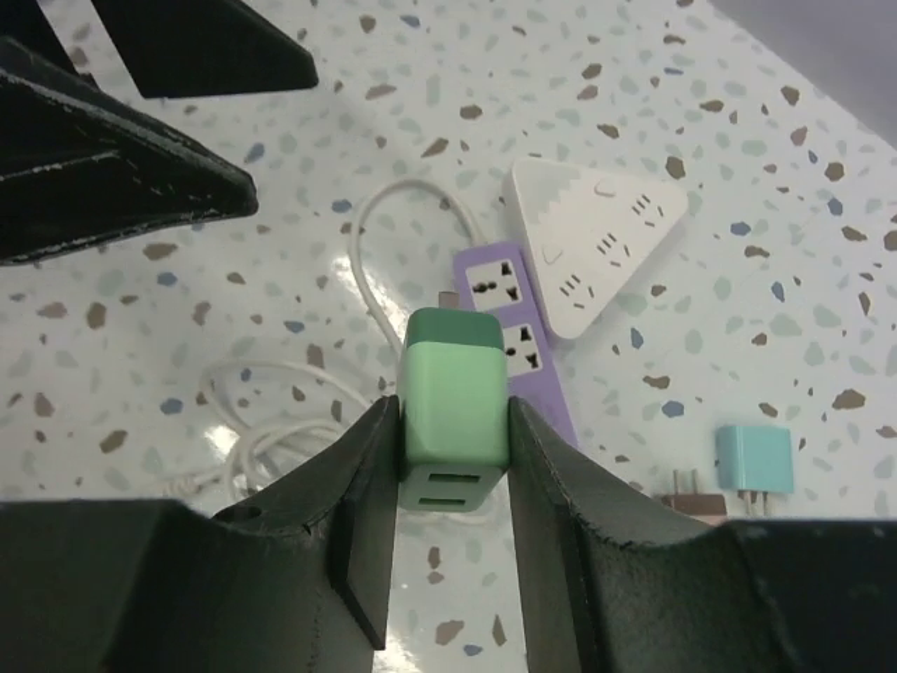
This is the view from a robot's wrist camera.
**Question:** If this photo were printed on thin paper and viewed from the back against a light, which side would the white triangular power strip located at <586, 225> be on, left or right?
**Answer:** Left

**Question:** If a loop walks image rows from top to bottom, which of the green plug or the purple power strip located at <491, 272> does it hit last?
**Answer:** The green plug

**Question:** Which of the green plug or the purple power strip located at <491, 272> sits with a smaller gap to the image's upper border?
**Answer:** The purple power strip

